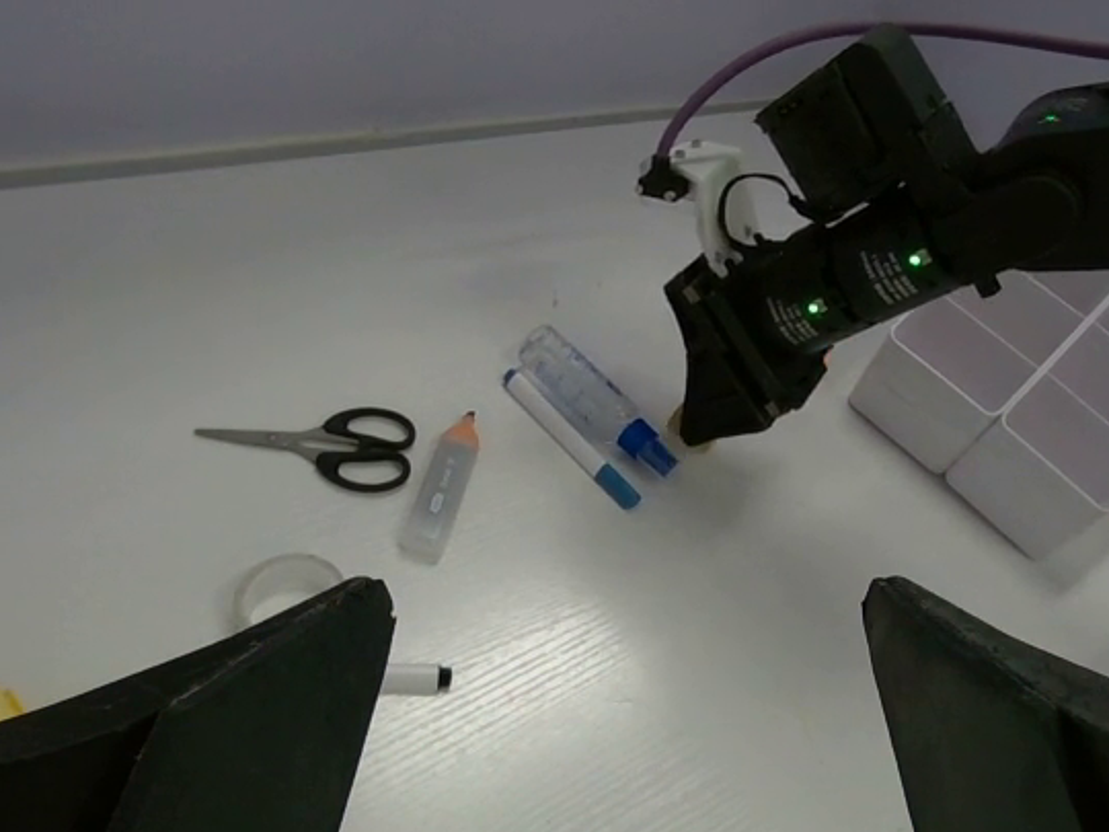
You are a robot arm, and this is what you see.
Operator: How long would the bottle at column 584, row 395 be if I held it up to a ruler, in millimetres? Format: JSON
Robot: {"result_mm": 121}
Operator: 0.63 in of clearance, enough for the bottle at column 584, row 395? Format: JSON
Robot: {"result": false}
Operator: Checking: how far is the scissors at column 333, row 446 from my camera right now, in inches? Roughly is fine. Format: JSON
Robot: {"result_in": 18}
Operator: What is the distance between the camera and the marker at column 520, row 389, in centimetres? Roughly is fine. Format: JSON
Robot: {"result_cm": 51}
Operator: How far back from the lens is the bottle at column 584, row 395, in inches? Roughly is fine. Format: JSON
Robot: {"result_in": 20}
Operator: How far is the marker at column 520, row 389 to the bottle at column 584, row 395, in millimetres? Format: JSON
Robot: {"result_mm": 46}
